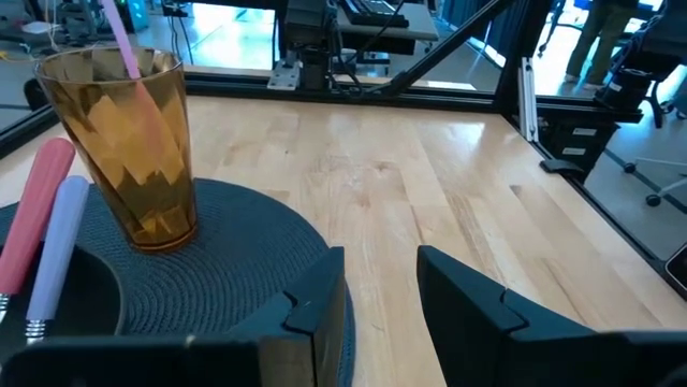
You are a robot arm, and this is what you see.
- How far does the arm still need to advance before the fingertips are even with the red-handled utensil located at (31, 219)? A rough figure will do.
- 0.09 meters
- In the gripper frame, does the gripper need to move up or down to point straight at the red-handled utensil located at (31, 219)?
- down
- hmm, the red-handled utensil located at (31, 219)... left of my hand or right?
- left
